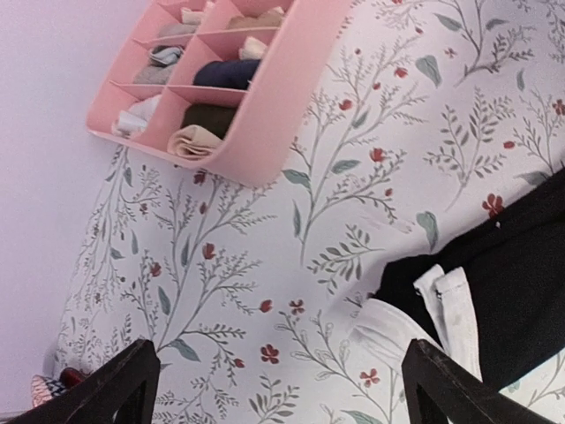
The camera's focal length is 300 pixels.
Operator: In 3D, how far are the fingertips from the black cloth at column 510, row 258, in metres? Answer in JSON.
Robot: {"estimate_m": 0.148}
